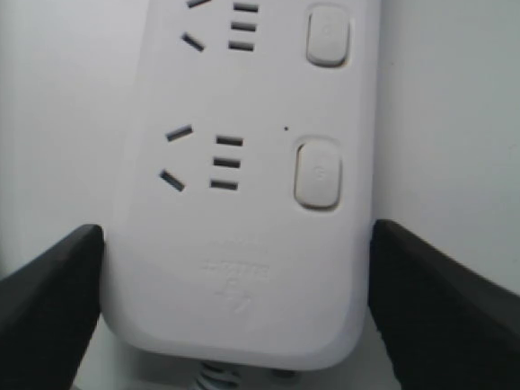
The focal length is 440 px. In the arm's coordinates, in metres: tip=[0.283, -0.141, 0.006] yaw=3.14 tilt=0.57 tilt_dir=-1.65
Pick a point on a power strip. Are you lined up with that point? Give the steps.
Power strip: at (233, 255)
Where the gripper would land: (238, 272)
Gap right in the picture ≈ -0.002 m
Gap up in the picture ≈ 0.005 m
Picture right, in the arm's axes = (cos(yaw), sin(yaw)) = (cos(3.14), sin(3.14)) = (-1.000, 0.002)
Picture up, in the arm's axes = (-sin(yaw), cos(yaw)) = (-0.002, -1.000)
Move = gap right × picture right + gap up × picture up = -0.002 × (-1.000, 0.002) + 0.005 × (-0.002, -1.000) = (0.002, -0.005) m
New position = tip + move = (0.283, -0.141) + (0.002, -0.005) = (0.285, -0.146) m
Distance to move = √(0.002² + (-0.005)²) = 0.005 m
Lined up (within 0.02 m)? 0.005 < 0.02, so yes
